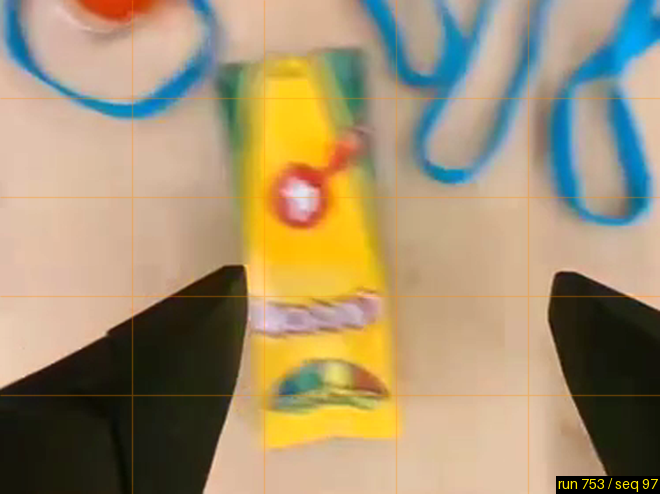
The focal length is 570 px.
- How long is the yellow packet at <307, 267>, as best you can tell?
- Around 9 cm, longest side.
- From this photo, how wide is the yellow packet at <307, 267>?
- 3 cm wide.
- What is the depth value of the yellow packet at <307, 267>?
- Looks like 12 cm.
